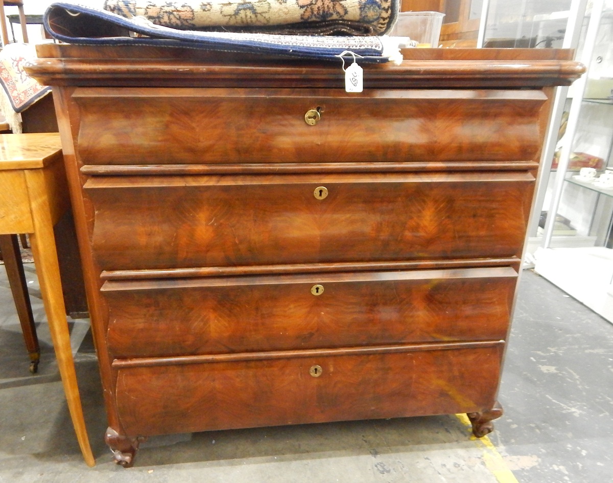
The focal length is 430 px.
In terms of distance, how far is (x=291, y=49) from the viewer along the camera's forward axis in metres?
0.76

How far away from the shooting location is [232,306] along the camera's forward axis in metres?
0.96

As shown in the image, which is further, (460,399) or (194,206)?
(460,399)

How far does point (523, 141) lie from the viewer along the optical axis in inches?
36.0

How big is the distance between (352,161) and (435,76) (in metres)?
0.22

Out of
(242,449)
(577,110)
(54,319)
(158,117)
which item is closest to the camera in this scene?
(158,117)

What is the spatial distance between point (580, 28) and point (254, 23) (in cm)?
180

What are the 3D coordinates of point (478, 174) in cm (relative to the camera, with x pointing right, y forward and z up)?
(37, 93, 14)

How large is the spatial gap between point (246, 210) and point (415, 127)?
382 millimetres

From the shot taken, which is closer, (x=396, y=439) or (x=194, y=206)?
(x=194, y=206)

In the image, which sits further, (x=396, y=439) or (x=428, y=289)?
(x=396, y=439)

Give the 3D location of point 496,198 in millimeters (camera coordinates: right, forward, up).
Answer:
(416, 951, 95)

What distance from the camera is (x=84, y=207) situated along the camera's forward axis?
2.80ft

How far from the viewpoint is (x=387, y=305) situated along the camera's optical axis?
101 cm

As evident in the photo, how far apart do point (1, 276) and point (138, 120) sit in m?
1.73

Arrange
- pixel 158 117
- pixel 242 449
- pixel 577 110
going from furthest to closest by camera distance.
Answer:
1. pixel 577 110
2. pixel 242 449
3. pixel 158 117

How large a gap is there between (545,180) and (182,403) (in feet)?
6.72

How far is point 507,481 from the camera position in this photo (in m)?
1.06

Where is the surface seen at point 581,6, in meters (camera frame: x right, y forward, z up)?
(1.20, 1.90, 1.02)

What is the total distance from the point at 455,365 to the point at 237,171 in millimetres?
718

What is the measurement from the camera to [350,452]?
115 cm

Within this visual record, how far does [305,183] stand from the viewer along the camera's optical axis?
0.88 meters

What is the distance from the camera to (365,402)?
1.10 m
